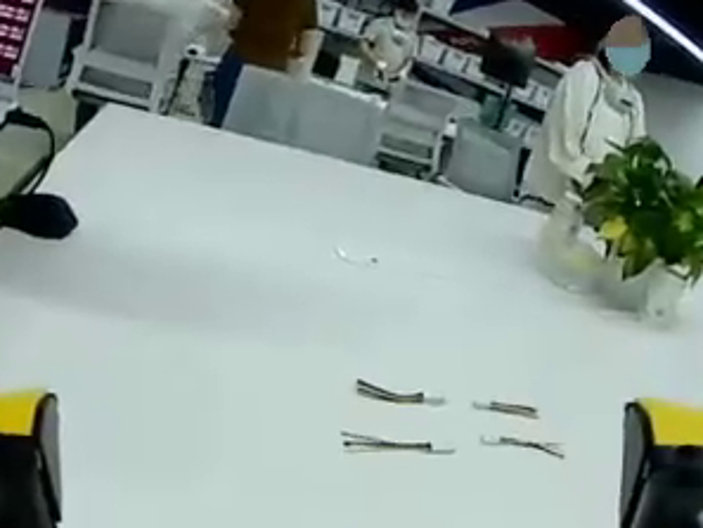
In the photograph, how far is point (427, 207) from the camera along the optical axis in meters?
1.14

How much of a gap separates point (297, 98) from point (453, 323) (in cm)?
104.1

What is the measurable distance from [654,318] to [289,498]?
88.2 centimetres

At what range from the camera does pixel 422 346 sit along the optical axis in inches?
22.11

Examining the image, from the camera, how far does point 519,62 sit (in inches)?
165.22

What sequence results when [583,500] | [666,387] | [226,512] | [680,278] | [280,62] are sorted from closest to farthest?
[226,512], [583,500], [666,387], [680,278], [280,62]

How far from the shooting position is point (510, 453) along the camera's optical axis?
16.72 inches

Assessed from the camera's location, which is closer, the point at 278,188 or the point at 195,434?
the point at 195,434

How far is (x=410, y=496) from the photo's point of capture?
13.73 inches

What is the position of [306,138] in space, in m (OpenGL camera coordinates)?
(-0.139, 0.383, -1.499)

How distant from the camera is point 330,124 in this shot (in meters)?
1.50

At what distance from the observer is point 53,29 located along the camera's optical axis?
10.467 feet

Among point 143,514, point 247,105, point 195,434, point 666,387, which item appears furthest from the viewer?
point 247,105

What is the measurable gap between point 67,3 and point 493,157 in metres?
4.17

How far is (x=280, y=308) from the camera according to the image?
538 millimetres

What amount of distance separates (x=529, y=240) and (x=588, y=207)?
175 mm

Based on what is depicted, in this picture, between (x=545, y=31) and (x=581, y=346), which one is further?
(x=545, y=31)

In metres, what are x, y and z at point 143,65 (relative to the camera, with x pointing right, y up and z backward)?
(-1.028, 0.934, -2.148)

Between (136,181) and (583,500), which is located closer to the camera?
(583,500)

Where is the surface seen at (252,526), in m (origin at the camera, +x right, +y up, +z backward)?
(-0.061, -0.170, -0.283)

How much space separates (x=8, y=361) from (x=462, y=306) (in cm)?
56.3

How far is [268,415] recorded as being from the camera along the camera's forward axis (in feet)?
1.26

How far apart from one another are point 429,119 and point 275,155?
2.38 m
